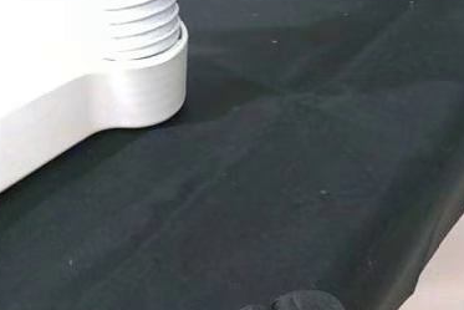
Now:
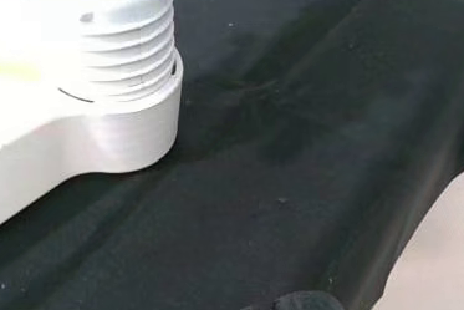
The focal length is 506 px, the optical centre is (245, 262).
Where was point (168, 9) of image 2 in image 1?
moved
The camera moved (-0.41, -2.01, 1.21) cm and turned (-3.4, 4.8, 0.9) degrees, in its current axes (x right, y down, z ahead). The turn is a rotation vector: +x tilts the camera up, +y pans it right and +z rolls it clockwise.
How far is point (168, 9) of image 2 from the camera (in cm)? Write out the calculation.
Match in image 1: it moved, so can't triangulate
Depth by eye ≈ 20.3 cm
